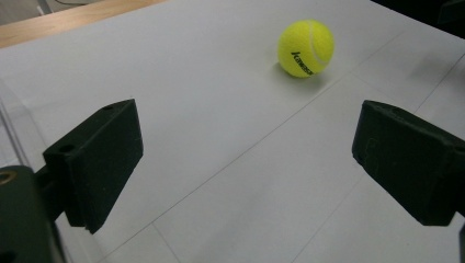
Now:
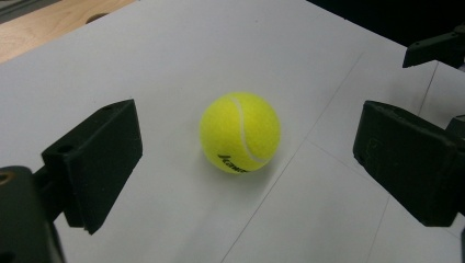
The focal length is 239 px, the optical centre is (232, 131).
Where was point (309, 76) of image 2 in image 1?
[356, 39]
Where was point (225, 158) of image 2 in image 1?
[296, 54]
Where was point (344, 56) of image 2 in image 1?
[386, 32]
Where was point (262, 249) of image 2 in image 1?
[313, 120]
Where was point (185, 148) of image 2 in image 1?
[262, 63]
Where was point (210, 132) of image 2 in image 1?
[288, 36]
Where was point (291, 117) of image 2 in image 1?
[339, 60]
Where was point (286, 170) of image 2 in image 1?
[333, 86]
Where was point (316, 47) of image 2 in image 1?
[363, 24]
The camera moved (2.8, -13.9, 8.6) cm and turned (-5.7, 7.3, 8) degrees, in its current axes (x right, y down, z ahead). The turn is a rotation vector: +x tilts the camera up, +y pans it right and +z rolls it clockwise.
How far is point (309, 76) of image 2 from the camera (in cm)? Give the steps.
Same point in image 1: (356, 39)
Lens distortion: small
With the camera's turn undone = (356, 39) rotated by (5.7, -7.3, -8) degrees = (309, 2)
Disparity in y = 2 - 76 = -74 px
Pixels from centre = 2 - 131 = -129 px
Depth = (focal length × move down - pixels from centre × move ahead) / disparity = (239 × (-13.9) - (-129) × 8.6) / (-74) = (-3322.1 - (-1109.4)) / (-74) = -2212.7 / (-74) = 29.9 cm
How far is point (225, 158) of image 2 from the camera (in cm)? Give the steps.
Same point in image 1: (296, 54)
Lens distortion: small
With the camera's turn undone = (296, 54) rotated by (5.7, -7.3, -8) degrees = (253, 23)
Disparity in y = 23 - 158 = -135 px
Pixels from centre = 23 - 131 = -108 px
Depth = (focal length × move down - pixels from centre × move ahead) / disparity = (239 × (-13.9) - (-108) × 8.6) / (-135) = (-3322.1 - (-928.8)) / (-135) = -2393.3 / (-135) = 17.7 cm
